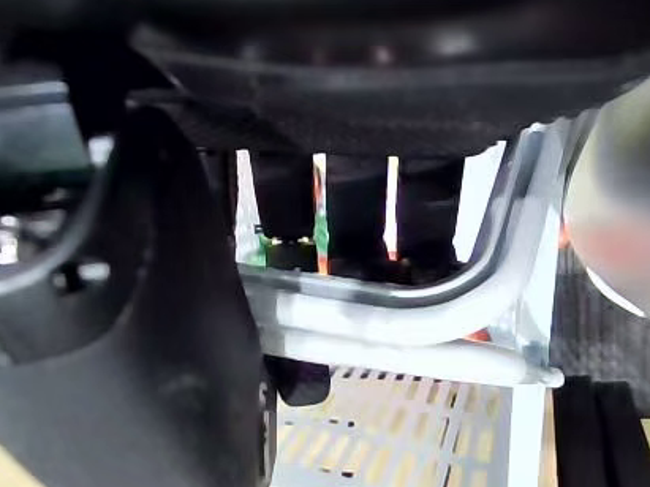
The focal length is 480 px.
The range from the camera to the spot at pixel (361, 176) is 11.8 cm.
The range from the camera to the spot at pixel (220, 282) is 6.4 cm.
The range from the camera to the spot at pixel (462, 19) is 4.5 cm.
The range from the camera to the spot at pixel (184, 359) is 5.8 cm.
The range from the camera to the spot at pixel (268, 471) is 8.4 cm.
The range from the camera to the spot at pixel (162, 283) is 5.3 cm.
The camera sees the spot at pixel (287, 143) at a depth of 7.4 cm.
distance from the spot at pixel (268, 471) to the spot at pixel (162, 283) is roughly 4.7 cm
